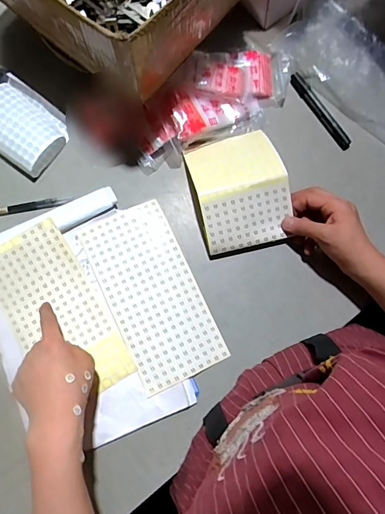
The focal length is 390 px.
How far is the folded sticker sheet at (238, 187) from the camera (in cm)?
52.8
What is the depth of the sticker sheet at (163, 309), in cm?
54.0
